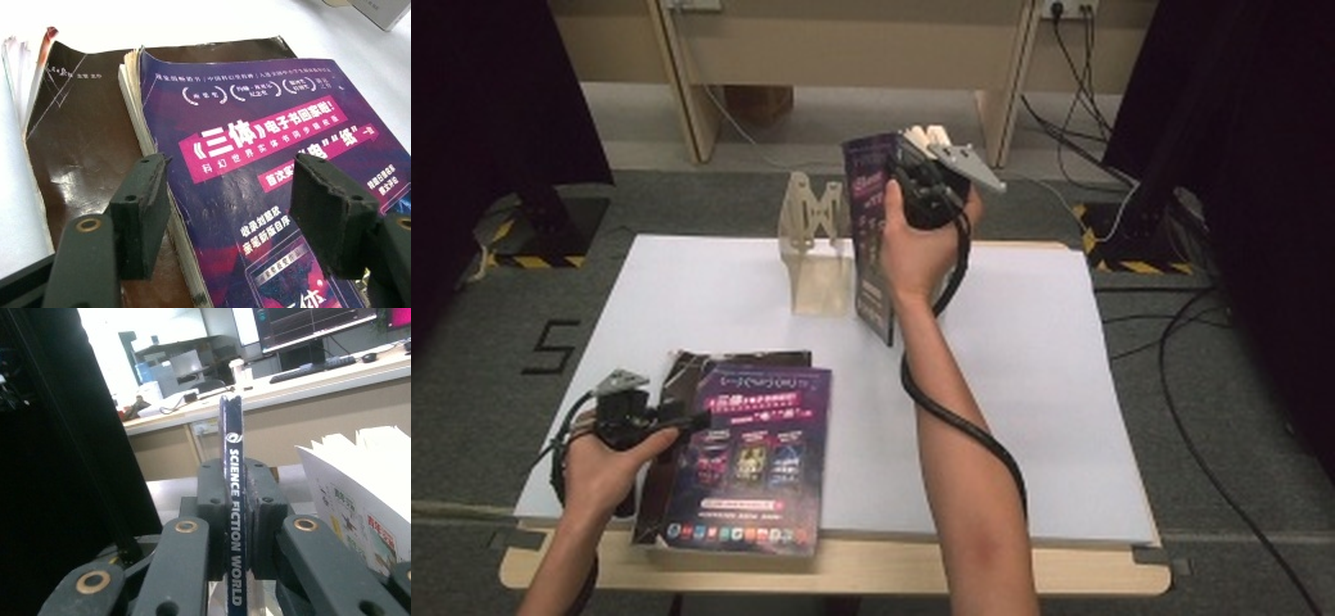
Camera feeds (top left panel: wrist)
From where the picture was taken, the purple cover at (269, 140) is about 16.8 cm away.
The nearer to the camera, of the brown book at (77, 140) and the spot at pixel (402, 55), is the brown book at (77, 140).
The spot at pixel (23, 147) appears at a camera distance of 12.3 cm.
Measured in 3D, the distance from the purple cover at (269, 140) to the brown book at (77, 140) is 10.6 cm.
